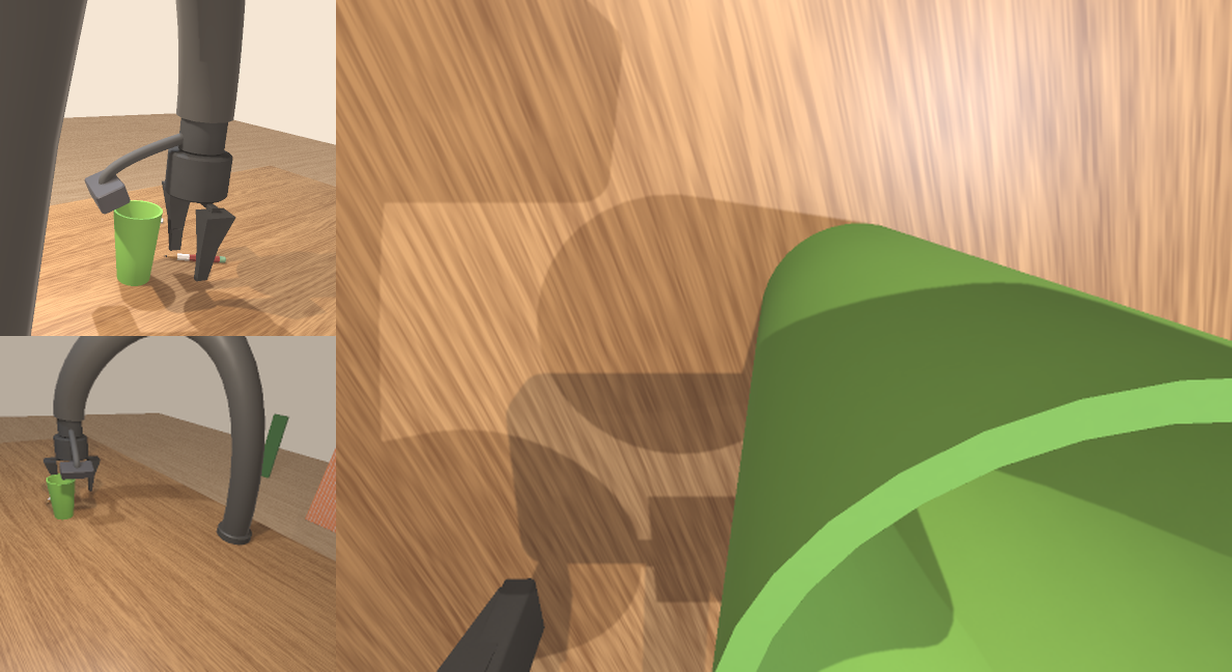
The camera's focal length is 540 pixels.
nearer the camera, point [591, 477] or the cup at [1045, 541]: cup at [1045, 541]
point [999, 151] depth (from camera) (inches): 5.1
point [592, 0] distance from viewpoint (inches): 4.3
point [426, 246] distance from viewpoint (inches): 4.9
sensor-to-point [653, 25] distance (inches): 4.4
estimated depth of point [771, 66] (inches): 4.6
